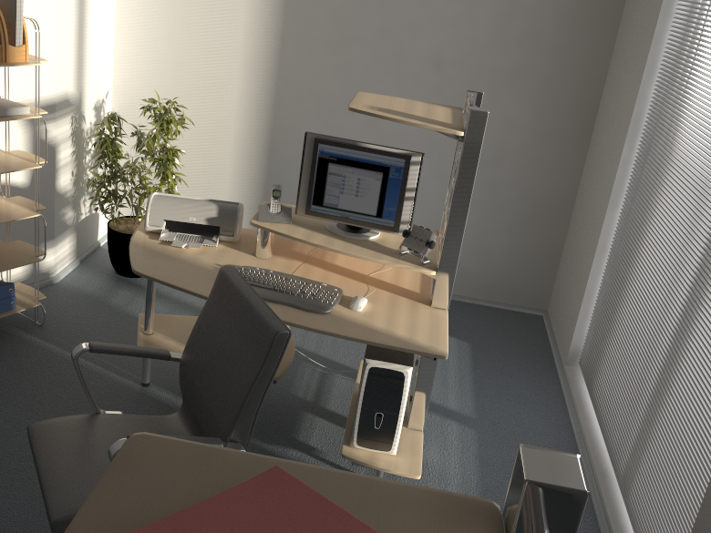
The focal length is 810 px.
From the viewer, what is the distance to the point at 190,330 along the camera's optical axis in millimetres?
3826

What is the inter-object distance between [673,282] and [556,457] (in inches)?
99.4

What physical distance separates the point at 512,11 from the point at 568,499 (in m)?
4.22

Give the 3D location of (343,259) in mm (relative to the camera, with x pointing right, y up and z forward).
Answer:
(-57, 34, 3726)

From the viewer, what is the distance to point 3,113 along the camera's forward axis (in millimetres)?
3675

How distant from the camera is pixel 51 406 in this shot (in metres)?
3.57

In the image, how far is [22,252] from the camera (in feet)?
13.5

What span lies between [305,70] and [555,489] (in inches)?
170

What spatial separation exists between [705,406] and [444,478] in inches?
46.8

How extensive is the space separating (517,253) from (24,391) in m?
3.06

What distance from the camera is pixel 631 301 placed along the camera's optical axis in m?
3.78

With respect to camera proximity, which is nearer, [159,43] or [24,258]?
[24,258]

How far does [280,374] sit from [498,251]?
2.15m

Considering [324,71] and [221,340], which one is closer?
[221,340]

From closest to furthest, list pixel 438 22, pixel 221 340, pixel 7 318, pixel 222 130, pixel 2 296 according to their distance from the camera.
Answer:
1. pixel 221 340
2. pixel 2 296
3. pixel 7 318
4. pixel 438 22
5. pixel 222 130

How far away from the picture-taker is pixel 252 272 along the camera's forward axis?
11.0ft

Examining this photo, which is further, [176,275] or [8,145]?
[8,145]

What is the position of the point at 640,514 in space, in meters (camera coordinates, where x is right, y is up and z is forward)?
(1.10, -0.96, 3.19)

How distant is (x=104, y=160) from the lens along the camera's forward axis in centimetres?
462

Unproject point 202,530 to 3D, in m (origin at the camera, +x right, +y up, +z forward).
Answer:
(-0.15, -0.26, 0.80)

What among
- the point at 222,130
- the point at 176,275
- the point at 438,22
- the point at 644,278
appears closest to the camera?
the point at 176,275

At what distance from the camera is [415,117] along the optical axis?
10.6ft

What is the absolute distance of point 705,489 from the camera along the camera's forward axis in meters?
2.66
